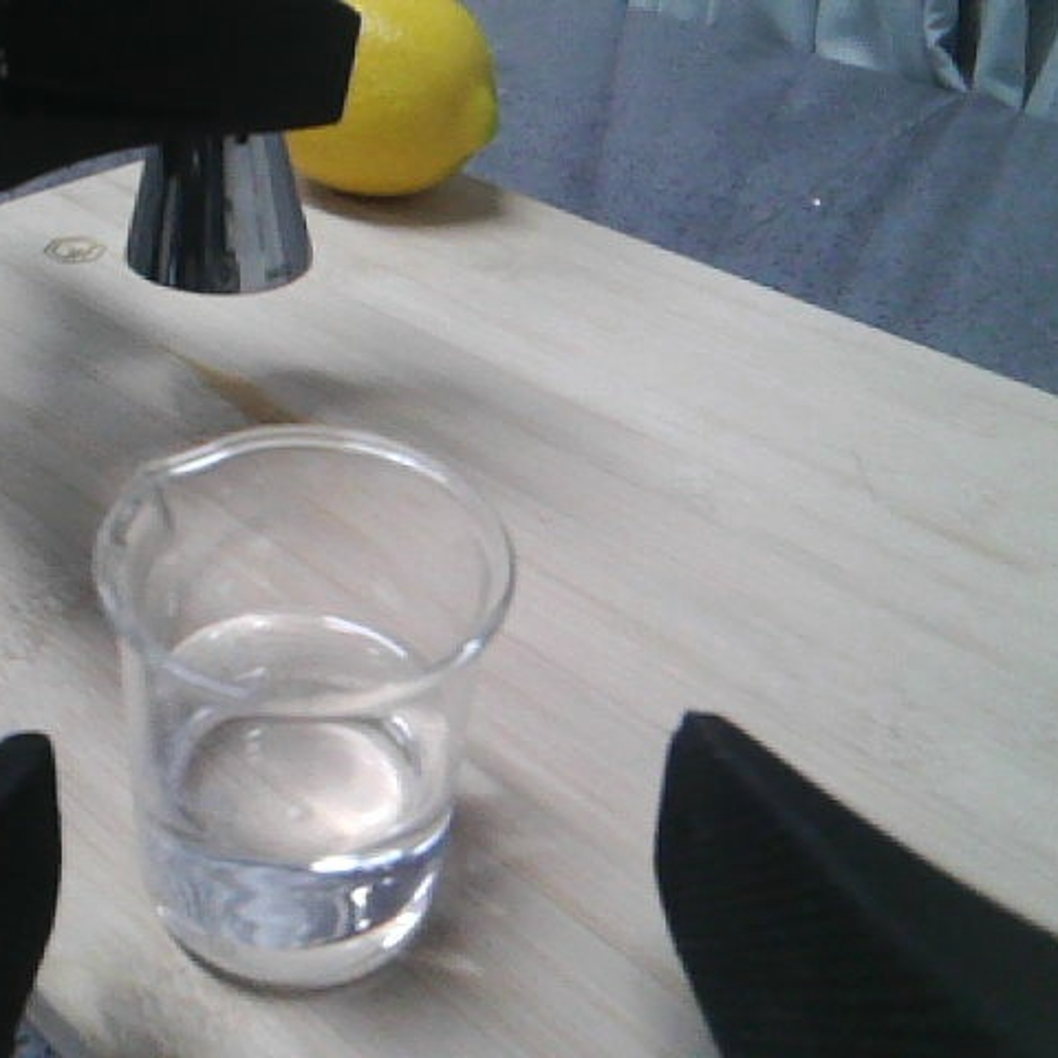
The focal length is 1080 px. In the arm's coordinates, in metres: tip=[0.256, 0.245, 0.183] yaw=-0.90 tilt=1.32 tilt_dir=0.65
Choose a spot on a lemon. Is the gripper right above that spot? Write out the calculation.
Lemon: at (422, 100)
Where the gripper would land: (354, 1034)
Offset right in the picture: about 0.019 m
Offset up in the picture: about 0.248 m
Picture right, in the arm's axes = (cos(yaw), sin(yaw)) = (cos(-0.90), sin(-0.90)) = (0.622, -0.783)
Picture up, in the arm's axes = (-sin(yaw), cos(yaw)) = (0.783, 0.622)
Move = offset right * picture right + offset up * picture up = 0.019 * (0.622, -0.783) + 0.248 * (0.783, 0.622) = (0.206, 0.139) m
Goal = tip + move = (0.256, 0.245) + (0.206, 0.139) = (0.462, 0.384) m
Length of the move = sqrt(0.206^2 + 0.139^2) = 0.249 m
Lined up (within 0.02 m)? 0.249 >= 0.02, so no
